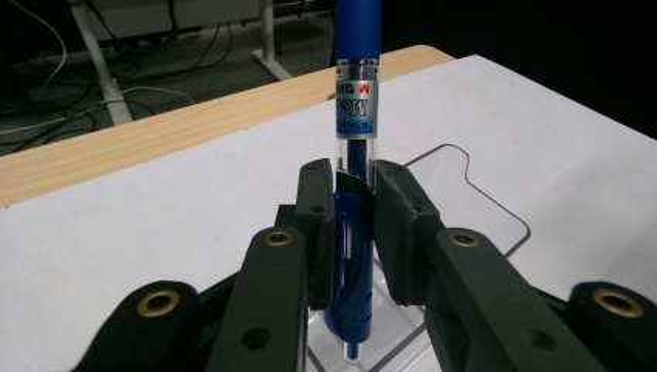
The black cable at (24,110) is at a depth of 134.6 cm.
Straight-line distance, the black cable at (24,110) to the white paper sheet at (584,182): 182.3 cm.
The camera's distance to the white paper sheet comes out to 33.1 cm.
